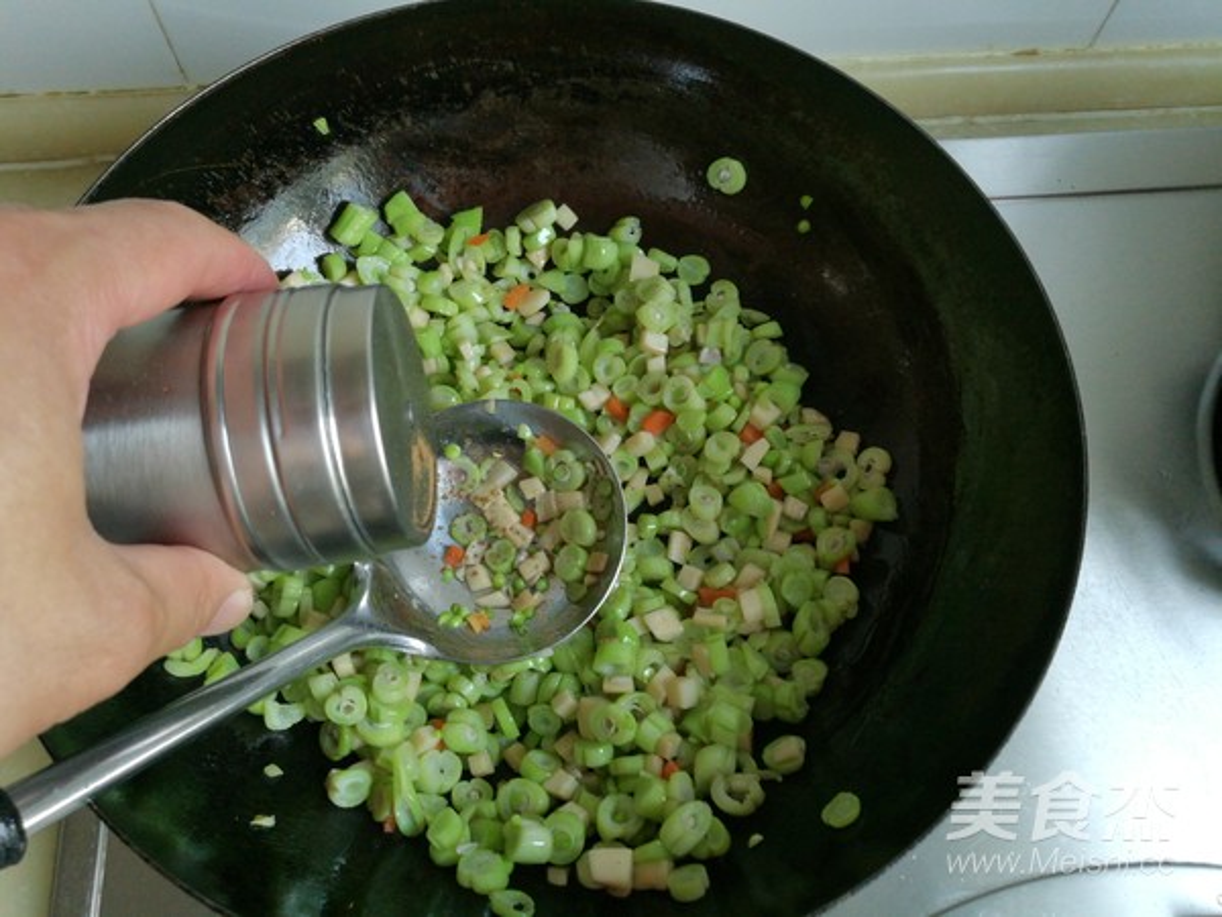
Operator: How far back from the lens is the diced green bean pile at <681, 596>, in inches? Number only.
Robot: 22
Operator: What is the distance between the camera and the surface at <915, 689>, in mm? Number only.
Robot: 508
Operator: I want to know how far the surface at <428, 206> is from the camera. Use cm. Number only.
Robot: 58
